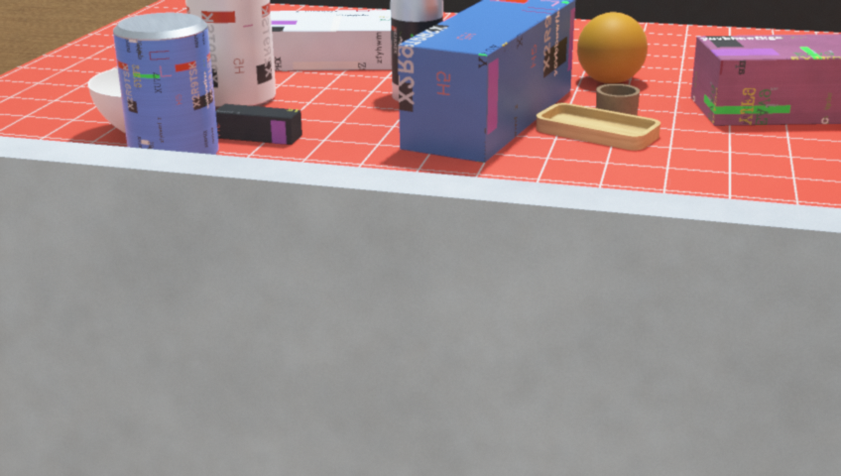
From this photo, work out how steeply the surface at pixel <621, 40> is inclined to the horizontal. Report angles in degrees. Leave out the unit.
62

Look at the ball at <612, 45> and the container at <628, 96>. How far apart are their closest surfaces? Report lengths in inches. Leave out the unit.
1.9

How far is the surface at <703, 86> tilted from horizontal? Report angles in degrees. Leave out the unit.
90

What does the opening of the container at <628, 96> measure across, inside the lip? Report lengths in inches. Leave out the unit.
1.2

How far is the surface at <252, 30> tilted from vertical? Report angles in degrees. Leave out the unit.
0

